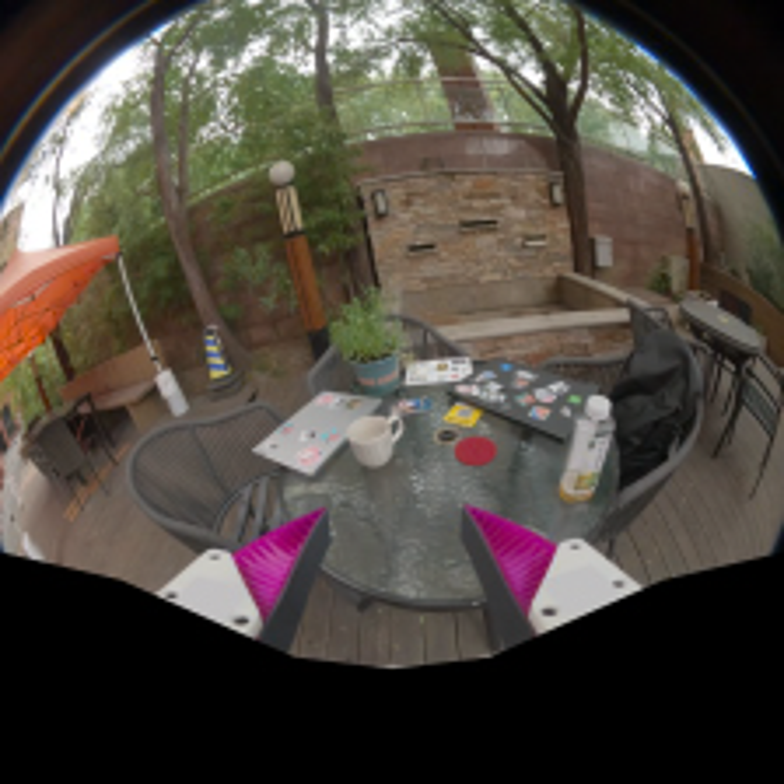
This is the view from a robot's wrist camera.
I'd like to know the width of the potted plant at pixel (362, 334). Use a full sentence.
The potted plant at pixel (362, 334) has a width of 0.176 m.
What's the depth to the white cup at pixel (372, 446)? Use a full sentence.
From the lens, the white cup at pixel (372, 446) is about 0.588 m away.
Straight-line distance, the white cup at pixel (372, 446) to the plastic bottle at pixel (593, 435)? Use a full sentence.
The distance from the white cup at pixel (372, 446) to the plastic bottle at pixel (593, 435) is 0.399 m.
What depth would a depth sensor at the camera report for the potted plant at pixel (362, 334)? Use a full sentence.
The camera is separated from the potted plant at pixel (362, 334) by 0.813 m.
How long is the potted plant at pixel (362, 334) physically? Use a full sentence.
Judging from the image, the potted plant at pixel (362, 334) is about 0.271 m long.
